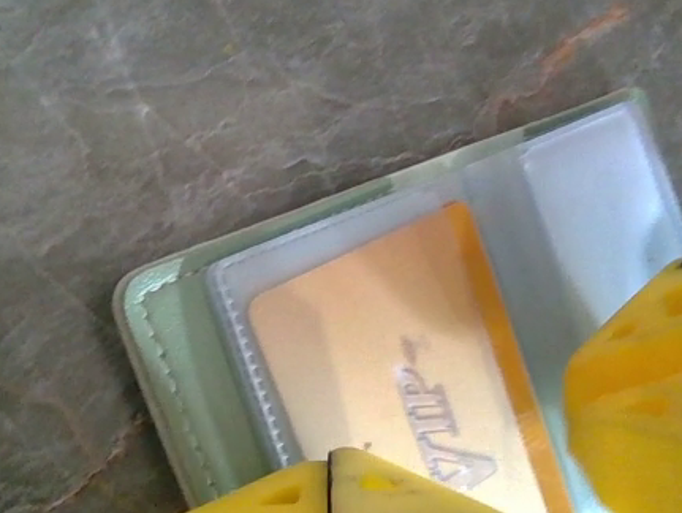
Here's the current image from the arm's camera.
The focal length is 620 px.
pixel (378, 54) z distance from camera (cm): 13.0
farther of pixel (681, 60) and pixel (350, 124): pixel (681, 60)
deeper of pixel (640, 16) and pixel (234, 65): pixel (640, 16)
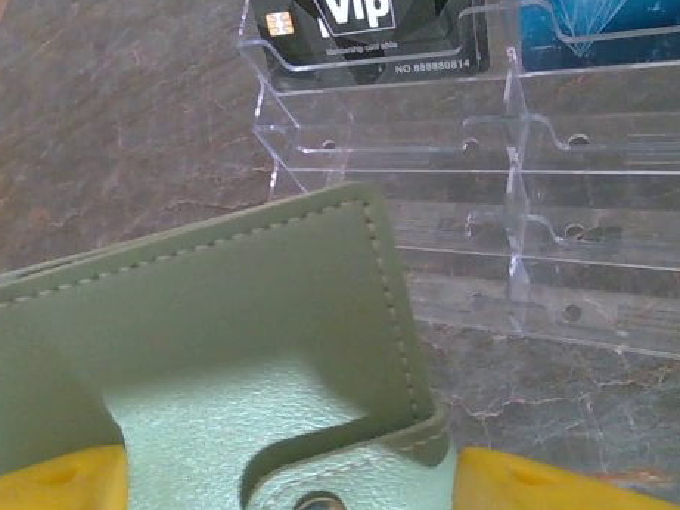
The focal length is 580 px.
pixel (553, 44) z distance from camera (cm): 18.5
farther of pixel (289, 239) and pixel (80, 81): pixel (80, 81)
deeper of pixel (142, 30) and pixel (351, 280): pixel (142, 30)
